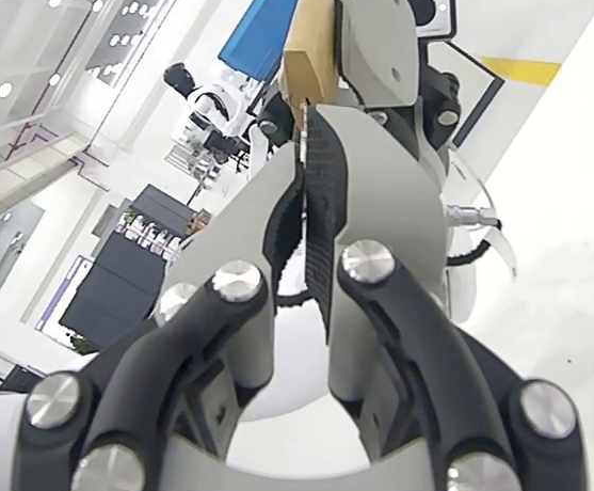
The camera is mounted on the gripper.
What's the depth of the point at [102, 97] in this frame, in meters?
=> Approx. 7.243 m.
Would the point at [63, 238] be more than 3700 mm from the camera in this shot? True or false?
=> True.
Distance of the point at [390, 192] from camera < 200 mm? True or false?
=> True.
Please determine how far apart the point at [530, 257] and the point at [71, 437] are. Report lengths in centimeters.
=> Approx. 44.0 cm.
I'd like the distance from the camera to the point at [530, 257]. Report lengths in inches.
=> Approx. 17.8 in.
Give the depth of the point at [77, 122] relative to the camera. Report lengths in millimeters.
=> Approx. 7411 mm.
